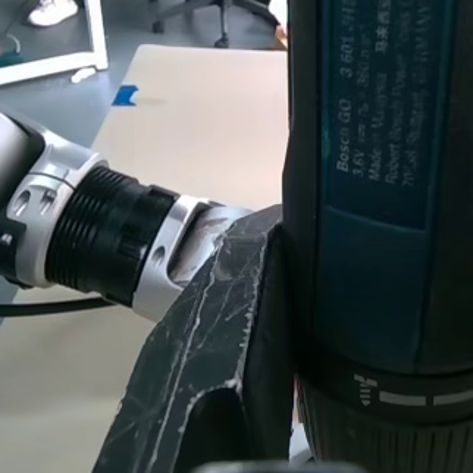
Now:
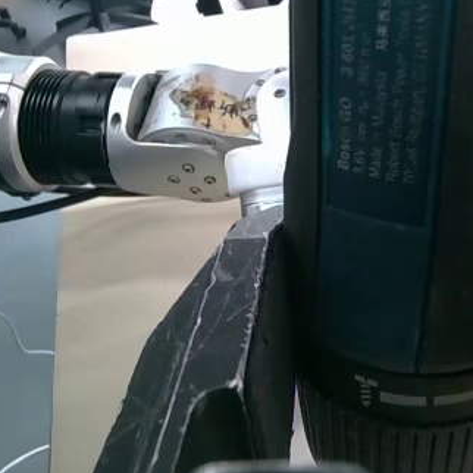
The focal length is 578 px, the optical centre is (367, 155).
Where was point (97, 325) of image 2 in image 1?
[8, 391]
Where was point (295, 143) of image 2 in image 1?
on the gripper
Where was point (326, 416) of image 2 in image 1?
on the gripper
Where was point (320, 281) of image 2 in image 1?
on the gripper
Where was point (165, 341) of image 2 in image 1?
on the gripper
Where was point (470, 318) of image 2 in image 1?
on the gripper
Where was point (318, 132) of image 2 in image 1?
on the gripper
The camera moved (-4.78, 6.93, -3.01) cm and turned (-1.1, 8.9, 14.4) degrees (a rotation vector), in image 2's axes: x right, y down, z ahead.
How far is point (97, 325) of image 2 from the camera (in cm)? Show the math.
Match in image 1: (8, 391)
Lens distortion: too large to triangulate
Estimated depth ~ 27.7 cm
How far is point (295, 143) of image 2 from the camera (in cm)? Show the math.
Match in image 1: it moves with the camera, so can't triangulate
Estimated depth ~ 7.1 cm
